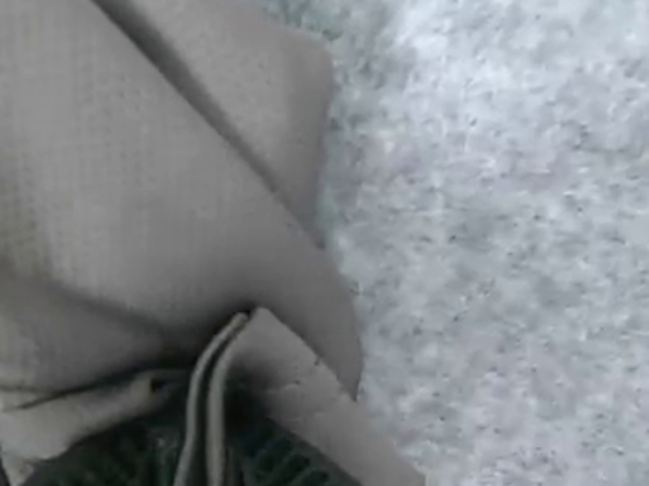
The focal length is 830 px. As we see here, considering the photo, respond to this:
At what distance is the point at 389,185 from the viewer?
0.126 m

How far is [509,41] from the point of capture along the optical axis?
4.76 inches

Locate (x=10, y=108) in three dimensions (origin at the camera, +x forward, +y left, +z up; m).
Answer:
(0.100, 0.038, 0.016)

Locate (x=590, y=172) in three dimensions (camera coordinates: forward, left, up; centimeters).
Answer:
(12.8, -4.0, 1.0)

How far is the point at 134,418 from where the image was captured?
11.9 cm

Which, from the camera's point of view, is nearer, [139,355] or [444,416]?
[139,355]

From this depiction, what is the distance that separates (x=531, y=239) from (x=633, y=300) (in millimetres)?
20

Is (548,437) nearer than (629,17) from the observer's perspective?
No

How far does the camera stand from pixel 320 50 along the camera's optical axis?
0.117 meters

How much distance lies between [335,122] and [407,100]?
0.035 ft

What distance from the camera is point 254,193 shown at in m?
0.110

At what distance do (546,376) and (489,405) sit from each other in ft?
0.034

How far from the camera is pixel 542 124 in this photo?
12.5 cm

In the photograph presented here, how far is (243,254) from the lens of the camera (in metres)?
0.113

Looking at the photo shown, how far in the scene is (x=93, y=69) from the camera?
10.1 centimetres

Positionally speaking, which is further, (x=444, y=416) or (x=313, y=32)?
(x=444, y=416)

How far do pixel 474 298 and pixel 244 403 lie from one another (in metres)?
0.040

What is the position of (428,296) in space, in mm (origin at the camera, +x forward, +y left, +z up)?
(132, -16, -8)

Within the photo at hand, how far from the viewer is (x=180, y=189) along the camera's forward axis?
107 mm

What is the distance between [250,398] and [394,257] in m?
0.031

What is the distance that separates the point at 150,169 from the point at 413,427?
0.065 meters
